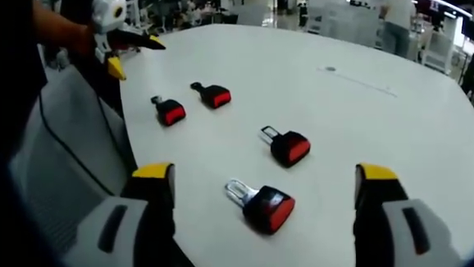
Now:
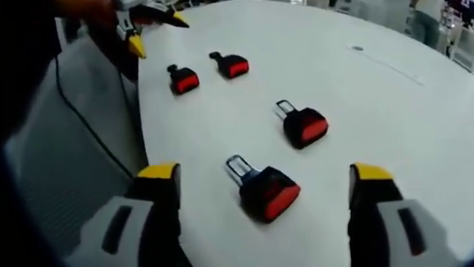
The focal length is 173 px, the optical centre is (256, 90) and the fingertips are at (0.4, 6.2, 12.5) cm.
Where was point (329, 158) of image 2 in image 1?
[316, 173]
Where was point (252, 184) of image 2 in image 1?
[253, 202]
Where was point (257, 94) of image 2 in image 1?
[241, 122]
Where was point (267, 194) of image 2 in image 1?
[268, 209]
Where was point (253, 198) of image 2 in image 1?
[256, 214]
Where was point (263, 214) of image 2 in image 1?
[267, 226]
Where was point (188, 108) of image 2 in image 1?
[178, 139]
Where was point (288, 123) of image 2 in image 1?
[274, 147]
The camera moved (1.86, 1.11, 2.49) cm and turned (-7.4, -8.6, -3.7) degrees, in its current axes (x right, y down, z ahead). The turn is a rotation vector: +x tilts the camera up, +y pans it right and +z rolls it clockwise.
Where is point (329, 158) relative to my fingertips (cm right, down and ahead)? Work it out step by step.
Match in image 1: (316, 173)
Lens distortion: too large to triangulate
Estimated depth ≈ 20.0 cm
Right of the camera ≈ 9.5 cm
Down from the camera ≈ 8.8 cm
From the fingertips = (right, down, depth) − fingertips = (9.5, 8.8, 20.0) − (0.4, 6.2, 12.5) = (9.1, 2.6, 7.5) cm
Between the fingers? no
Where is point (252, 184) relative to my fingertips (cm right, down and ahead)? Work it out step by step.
Match in image 1: (253, 202)
Lens distortion: too large to triangulate
Estimated depth ≈ 15.5 cm
Right of the camera ≈ -0.3 cm
Down from the camera ≈ 9.4 cm
From the fingertips = (right, down, depth) − fingertips = (-0.3, 9.4, 15.5) − (0.4, 6.2, 12.5) = (-0.7, 3.2, 3.0) cm
Between the fingers? no
